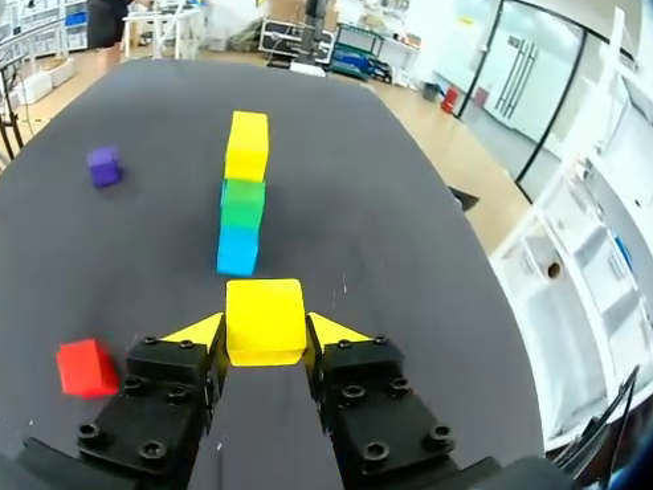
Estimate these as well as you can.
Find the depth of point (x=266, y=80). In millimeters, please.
about 517 mm
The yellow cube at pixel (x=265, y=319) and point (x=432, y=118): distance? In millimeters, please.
about 3715 mm
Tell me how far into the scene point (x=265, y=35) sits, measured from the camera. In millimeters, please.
about 2655 mm
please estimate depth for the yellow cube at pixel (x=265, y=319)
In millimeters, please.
about 106 mm
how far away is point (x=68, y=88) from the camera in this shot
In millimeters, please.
about 1611 mm
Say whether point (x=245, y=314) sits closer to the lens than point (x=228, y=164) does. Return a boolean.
true
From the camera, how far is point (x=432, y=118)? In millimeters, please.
about 3146 mm
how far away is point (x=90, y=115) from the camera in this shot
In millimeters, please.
about 289 mm
